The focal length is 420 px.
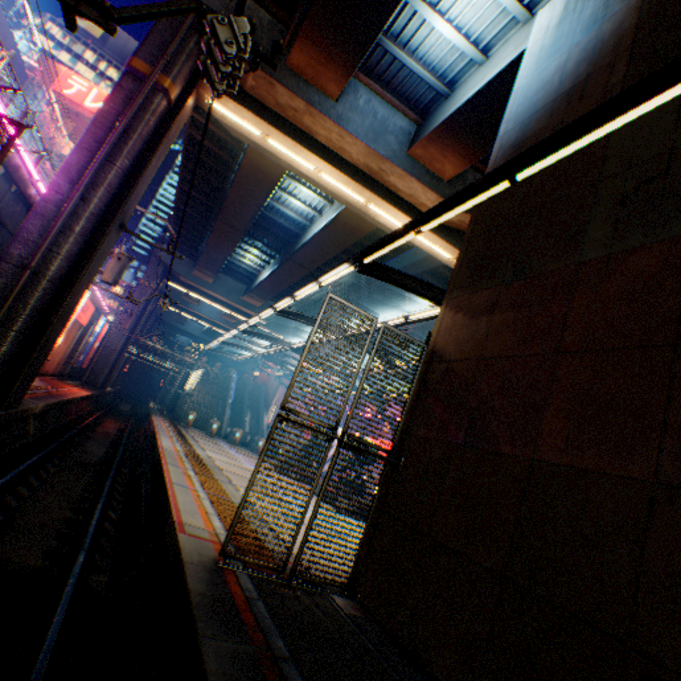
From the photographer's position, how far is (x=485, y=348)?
24.1 feet

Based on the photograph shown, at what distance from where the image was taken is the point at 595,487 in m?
4.74

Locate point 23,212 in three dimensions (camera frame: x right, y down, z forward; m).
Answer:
(-10.15, -4.12, 13.40)

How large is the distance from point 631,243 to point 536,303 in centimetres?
150

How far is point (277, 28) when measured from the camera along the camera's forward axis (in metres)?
14.7

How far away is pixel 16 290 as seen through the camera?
11.1 m

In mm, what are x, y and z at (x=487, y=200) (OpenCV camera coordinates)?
(3301, -3169, 9482)

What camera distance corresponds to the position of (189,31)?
1391 cm

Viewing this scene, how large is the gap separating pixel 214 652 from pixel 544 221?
25.6 ft

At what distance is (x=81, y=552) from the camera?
727 cm

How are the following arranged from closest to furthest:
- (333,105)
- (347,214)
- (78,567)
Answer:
(78,567) < (333,105) < (347,214)

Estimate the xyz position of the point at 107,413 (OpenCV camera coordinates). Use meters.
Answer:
(-17.83, 5.52, 32.43)

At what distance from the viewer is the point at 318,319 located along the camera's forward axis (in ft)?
25.7

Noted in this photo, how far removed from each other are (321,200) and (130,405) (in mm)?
41615

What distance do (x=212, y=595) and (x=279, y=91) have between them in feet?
50.3

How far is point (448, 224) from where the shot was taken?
1866 centimetres

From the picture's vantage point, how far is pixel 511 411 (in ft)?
20.5

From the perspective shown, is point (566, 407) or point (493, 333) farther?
point (493, 333)

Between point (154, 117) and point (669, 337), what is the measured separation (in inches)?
583

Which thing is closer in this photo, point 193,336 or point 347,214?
point 347,214

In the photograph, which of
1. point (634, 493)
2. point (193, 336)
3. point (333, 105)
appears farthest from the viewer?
point (193, 336)

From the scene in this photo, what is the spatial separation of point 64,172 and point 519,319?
12.9m

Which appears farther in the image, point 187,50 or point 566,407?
point 187,50
